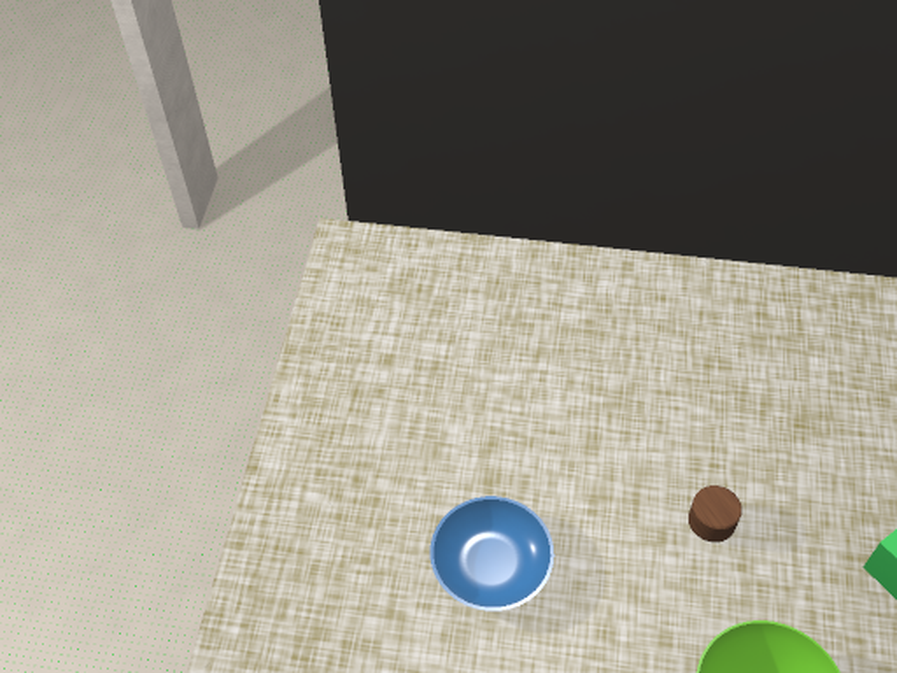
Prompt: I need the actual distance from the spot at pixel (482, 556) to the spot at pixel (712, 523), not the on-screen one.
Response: 20.0 centimetres.

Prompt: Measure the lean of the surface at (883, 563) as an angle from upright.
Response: 0°.

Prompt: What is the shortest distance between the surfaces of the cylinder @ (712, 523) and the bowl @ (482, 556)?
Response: 12.7 centimetres.

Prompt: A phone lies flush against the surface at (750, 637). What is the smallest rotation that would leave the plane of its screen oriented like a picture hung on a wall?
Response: 42°.

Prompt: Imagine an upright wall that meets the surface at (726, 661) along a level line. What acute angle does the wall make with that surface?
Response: 48°.

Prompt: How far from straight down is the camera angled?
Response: 36°.

